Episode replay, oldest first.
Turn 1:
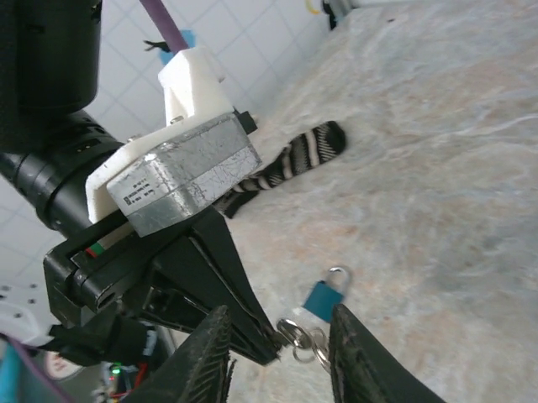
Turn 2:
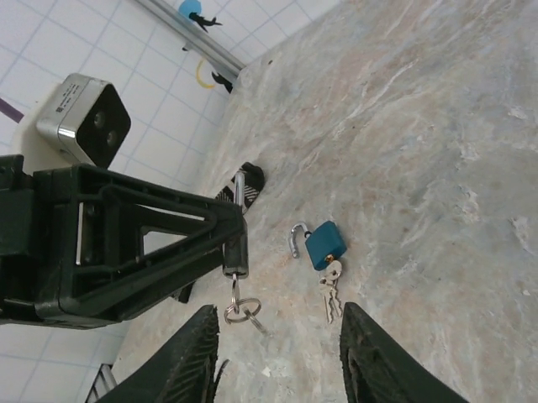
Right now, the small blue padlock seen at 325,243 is 8.7 inches from the gripper tips.
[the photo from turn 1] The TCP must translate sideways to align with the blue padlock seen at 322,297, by 2.0 inches right.
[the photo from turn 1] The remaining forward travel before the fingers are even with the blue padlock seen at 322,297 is 8.3 inches.
